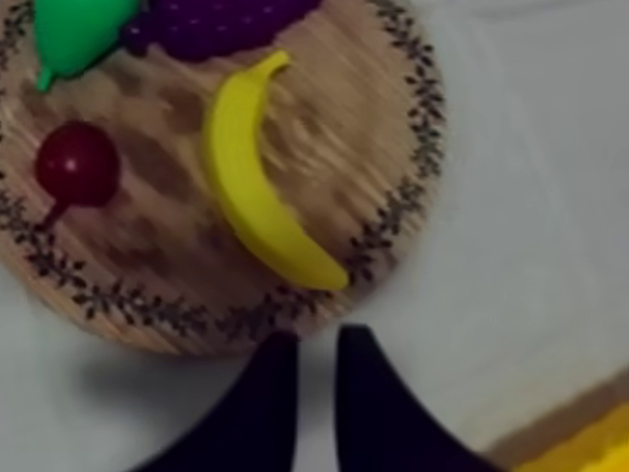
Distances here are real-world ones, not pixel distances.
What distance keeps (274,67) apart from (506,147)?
16.3 cm

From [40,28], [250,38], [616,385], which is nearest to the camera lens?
[40,28]

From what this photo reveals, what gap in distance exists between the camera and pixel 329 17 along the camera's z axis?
0.415 meters

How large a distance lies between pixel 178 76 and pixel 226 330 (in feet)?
0.513

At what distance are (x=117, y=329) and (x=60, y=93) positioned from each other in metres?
0.147

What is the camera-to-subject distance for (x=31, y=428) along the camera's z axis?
34.4cm

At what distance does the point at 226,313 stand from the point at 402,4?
0.229 metres

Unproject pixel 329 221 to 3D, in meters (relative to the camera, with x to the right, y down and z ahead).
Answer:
(0.009, -0.009, 0.391)

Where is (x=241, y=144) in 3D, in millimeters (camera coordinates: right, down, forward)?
(-40, -50, 359)

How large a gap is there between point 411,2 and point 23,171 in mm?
275

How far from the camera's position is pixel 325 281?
35.9cm

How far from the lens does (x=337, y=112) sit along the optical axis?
1.334 feet

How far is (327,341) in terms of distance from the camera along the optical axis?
15.07 inches

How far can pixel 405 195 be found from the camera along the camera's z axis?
1.307ft

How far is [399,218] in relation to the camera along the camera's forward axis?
395mm

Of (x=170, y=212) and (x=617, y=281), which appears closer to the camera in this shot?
(x=170, y=212)

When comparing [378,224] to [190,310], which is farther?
[378,224]

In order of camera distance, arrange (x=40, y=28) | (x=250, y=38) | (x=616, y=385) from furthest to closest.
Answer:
(x=616, y=385)
(x=250, y=38)
(x=40, y=28)

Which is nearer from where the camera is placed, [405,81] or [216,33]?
[216,33]

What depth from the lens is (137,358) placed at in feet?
1.190

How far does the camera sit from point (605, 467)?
0.966 ft

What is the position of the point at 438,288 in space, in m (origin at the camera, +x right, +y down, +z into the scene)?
(0.076, 0.032, 0.404)

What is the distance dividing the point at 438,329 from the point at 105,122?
23.7 centimetres
